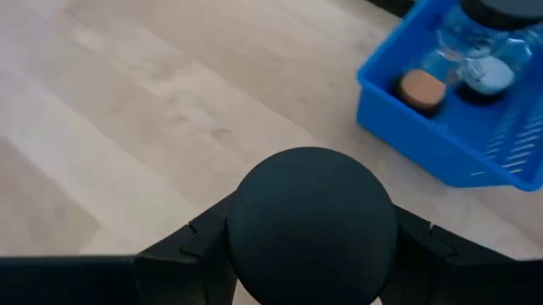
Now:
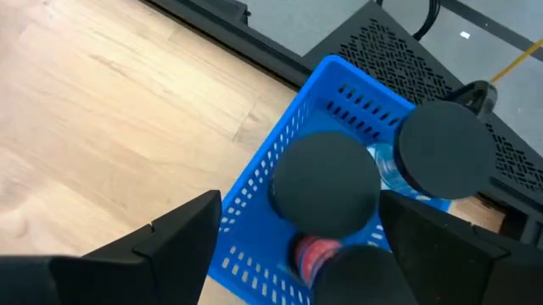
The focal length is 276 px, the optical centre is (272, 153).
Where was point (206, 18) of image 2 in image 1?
out of view
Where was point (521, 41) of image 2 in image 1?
out of view
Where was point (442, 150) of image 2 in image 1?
out of view
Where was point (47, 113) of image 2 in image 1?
[199, 19]
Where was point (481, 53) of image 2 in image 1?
hidden
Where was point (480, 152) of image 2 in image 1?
out of view
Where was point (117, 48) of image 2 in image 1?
out of view
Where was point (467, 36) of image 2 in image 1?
hidden
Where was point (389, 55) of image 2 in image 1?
hidden
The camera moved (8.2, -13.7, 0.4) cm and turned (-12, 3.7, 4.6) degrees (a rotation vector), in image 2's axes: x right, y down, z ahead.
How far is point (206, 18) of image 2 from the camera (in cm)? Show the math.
In image 1: out of view, so can't triangulate
Depth ≈ 22.5 cm
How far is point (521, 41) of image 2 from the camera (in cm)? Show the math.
In image 1: out of view, so can't triangulate
Depth ≈ 124.4 cm
